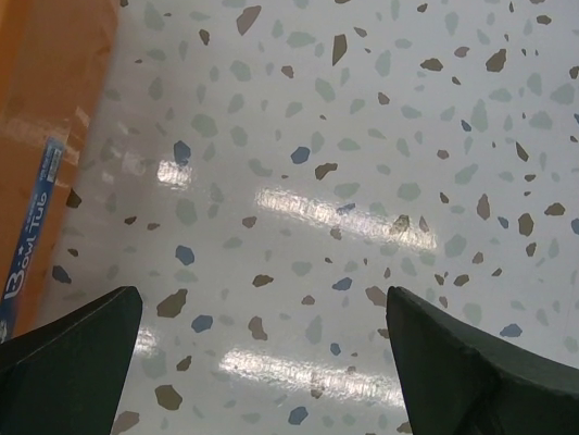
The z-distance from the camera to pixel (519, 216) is 0.351 meters.
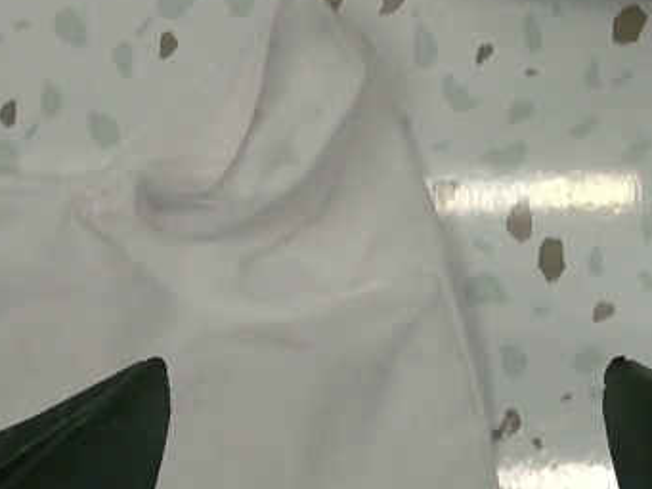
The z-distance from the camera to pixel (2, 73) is 0.370 meters.
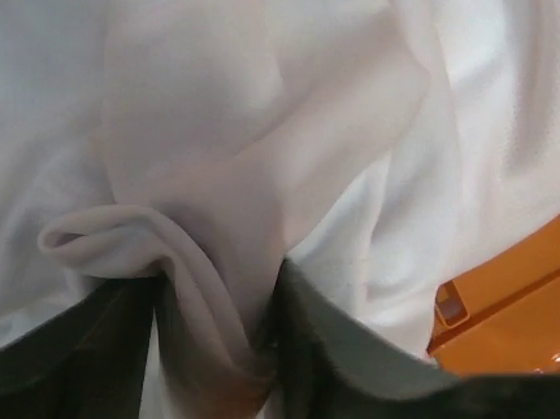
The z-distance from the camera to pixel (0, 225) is 0.122 meters.
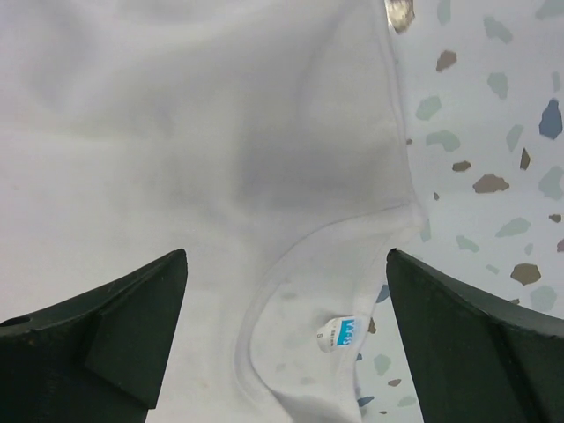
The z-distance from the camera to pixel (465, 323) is 0.083 meters.
